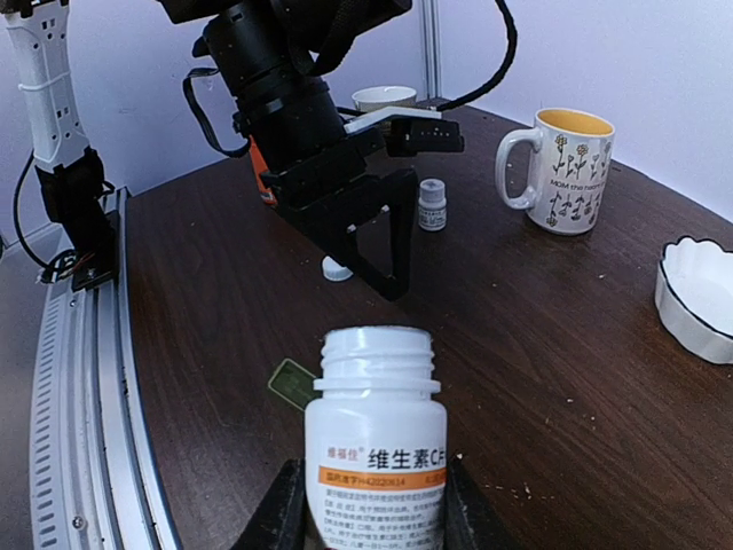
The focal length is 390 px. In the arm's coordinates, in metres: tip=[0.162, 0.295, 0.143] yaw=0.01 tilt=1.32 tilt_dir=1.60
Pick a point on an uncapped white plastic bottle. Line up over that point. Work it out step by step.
Uncapped white plastic bottle: pixel (376, 447)
Going straight down, the gripper lands at: (378, 480)
Gap right in the image ≈ 0.002 m
Gap up in the image ≈ -0.003 m
Image right, in the arm's axes = (cos(yaw), sin(yaw)) = (cos(0.01), sin(0.01)) = (1.000, 0.010)
Image up, in the arm's axes = (-sin(yaw), cos(yaw)) = (-0.010, 1.000)
Move = gap right · image right + gap up · image up = 0.002 · (1.000, 0.010) + (-0.003) · (-0.010, 1.000) = (0.002, -0.003) m
Target = tip + move = (0.162, 0.295) + (0.002, -0.003) = (0.164, 0.292) m
Length of the move = √(0.002² + (-0.003)²) = 0.004 m
Lined up before the move (within 0.02 m)? 0.004 < 0.02, so yes
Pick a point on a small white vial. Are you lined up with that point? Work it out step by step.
Small white vial: pixel (432, 206)
Going straight down, the gripper lands at: (378, 480)
Gap right in the image ≈ 0.051 m
Gap up in the image ≈ 0.314 m
Image right, in the arm's axes = (cos(yaw), sin(yaw)) = (cos(0.01), sin(0.01)) = (1.000, 0.010)
Image up, in the arm's axes = (-sin(yaw), cos(yaw)) = (-0.010, 1.000)
Move = gap right · image right + gap up · image up = 0.051 · (1.000, 0.010) + 0.314 · (-0.010, 1.000) = (0.048, 0.315) m
Target = tip + move = (0.162, 0.295) + (0.048, 0.315) = (0.210, 0.610) m
Length of the move = √(0.048² + 0.315²) = 0.319 m
Lined up (within 0.02 m)? 0.319 ≥ 0.02, so no
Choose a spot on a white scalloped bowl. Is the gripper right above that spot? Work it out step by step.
White scalloped bowl: pixel (699, 298)
Going straight down, the gripper lands at: (378, 480)
Gap right in the image ≈ 0.301 m
Gap up in the image ≈ 0.166 m
Image right, in the arm's axes = (cos(yaw), sin(yaw)) = (cos(0.01), sin(0.01)) = (1.000, 0.010)
Image up, in the arm's axes = (-sin(yaw), cos(yaw)) = (-0.010, 1.000)
Move = gap right · image right + gap up · image up = 0.301 · (1.000, 0.010) + 0.166 · (-0.010, 1.000) = (0.299, 0.169) m
Target = tip + move = (0.162, 0.295) + (0.299, 0.169) = (0.461, 0.464) m
Length of the move = √(0.299² + 0.169²) = 0.343 m
Lined up (within 0.02 m)? 0.343 ≥ 0.02, so no
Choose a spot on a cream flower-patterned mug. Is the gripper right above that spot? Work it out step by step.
Cream flower-patterned mug: pixel (567, 166)
Going straight down, the gripper lands at: (378, 480)
Gap right in the image ≈ 0.186 m
Gap up in the image ≈ 0.288 m
Image right, in the arm's axes = (cos(yaw), sin(yaw)) = (cos(0.01), sin(0.01)) = (1.000, 0.010)
Image up, in the arm's axes = (-sin(yaw), cos(yaw)) = (-0.010, 1.000)
Move = gap right · image right + gap up · image up = 0.186 · (1.000, 0.010) + 0.288 · (-0.010, 1.000) = (0.183, 0.290) m
Target = tip + move = (0.162, 0.295) + (0.183, 0.290) = (0.345, 0.585) m
Length of the move = √(0.183² + 0.290²) = 0.343 m
Lined up (within 0.02 m)? 0.343 ≥ 0.02, so no
